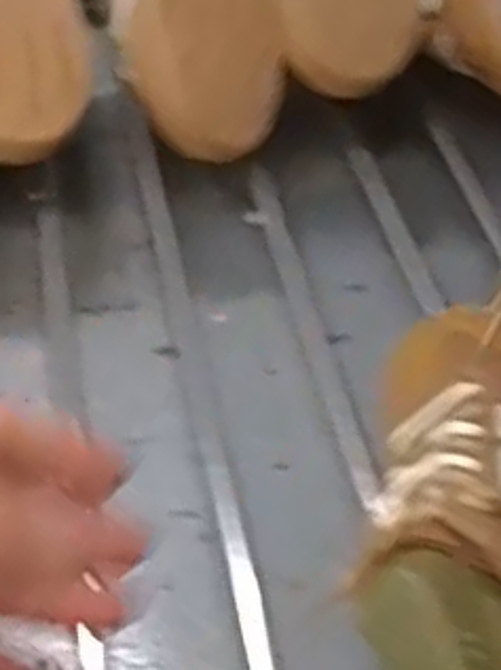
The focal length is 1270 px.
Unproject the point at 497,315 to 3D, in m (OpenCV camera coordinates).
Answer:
(0.101, -0.008, 0.530)

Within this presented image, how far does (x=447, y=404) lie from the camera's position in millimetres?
523

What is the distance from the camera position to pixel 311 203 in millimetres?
822

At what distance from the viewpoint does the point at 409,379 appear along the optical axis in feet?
1.88

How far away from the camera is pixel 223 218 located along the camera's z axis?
818 mm

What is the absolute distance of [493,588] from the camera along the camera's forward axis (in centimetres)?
42.2

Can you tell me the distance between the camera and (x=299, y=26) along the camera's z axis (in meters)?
0.78

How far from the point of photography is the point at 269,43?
76.3 cm

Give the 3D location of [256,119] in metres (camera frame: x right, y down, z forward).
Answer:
(0.003, -0.126, 0.738)

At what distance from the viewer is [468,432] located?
19.84 inches

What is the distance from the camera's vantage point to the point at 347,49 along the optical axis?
782mm
